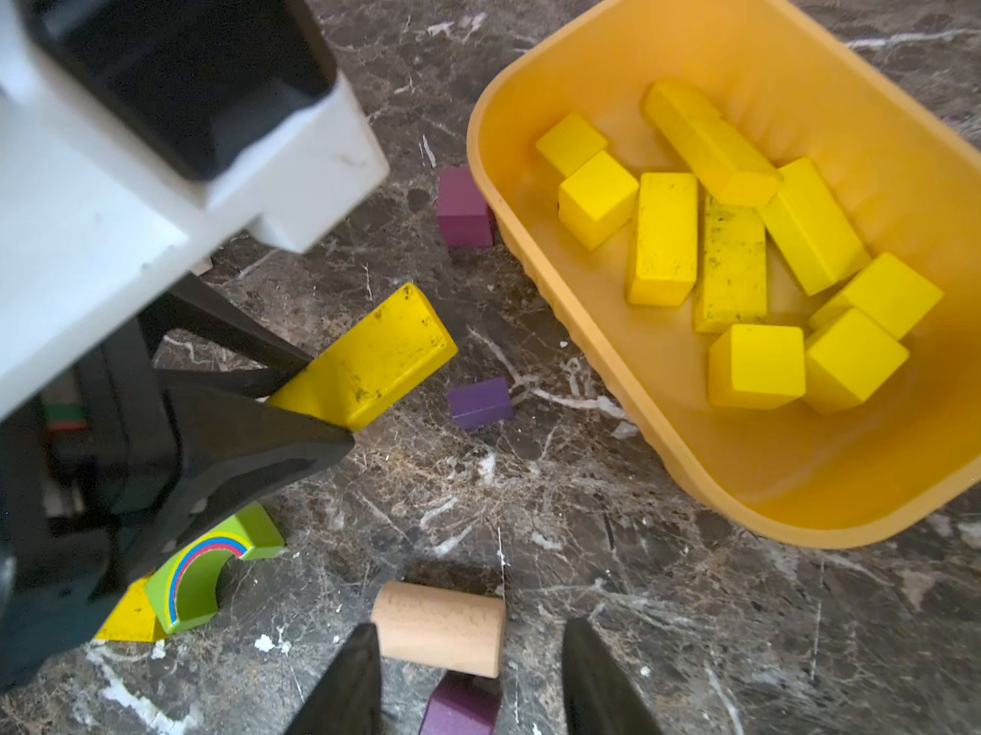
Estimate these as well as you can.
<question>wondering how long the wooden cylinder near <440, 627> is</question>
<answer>around 6.1 cm</answer>
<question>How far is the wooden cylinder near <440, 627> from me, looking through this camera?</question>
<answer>It's 19.7 cm away.</answer>
